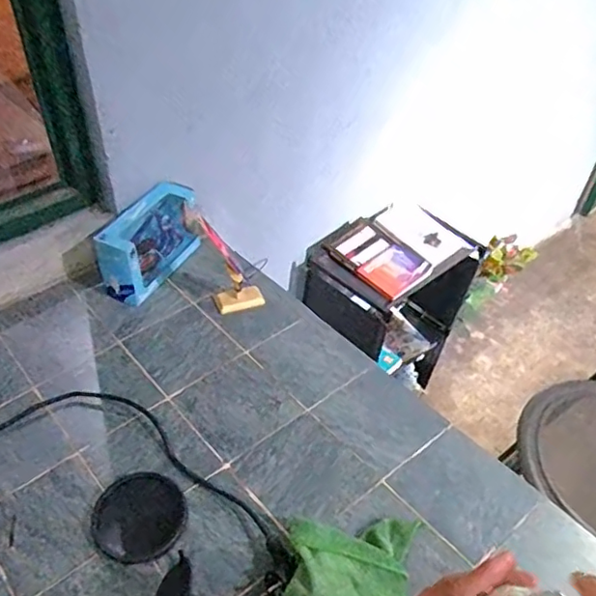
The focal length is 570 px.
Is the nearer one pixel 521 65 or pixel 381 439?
pixel 381 439

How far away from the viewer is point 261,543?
27.41 inches

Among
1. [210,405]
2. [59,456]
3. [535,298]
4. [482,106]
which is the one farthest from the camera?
[535,298]

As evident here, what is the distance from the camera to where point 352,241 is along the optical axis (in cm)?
156.8

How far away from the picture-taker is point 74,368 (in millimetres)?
896

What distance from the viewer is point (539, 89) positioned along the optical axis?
2.16m

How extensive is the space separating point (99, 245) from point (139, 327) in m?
0.16

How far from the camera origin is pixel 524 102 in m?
2.15

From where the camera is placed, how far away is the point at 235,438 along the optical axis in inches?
31.93

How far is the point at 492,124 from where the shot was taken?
6.815 feet

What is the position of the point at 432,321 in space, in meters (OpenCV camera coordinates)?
(0.409, 0.075, 1.810)

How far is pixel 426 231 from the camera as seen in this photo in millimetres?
1616

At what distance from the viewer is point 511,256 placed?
2.60 m

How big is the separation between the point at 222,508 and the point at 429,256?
102.5 centimetres

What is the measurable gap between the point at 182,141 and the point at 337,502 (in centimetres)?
80.2

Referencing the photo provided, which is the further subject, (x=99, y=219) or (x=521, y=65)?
(x=521, y=65)

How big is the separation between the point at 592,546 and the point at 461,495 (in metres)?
0.16

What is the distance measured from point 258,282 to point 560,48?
1635mm

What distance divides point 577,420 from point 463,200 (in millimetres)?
908

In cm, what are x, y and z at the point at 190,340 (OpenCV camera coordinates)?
(-18.3, 7.3, 95.6)

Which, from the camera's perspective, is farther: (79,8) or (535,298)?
(535,298)

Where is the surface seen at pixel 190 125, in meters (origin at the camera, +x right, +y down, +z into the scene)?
(-0.224, -0.356, 1.200)

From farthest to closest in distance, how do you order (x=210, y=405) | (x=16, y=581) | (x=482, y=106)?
(x=482, y=106)
(x=210, y=405)
(x=16, y=581)
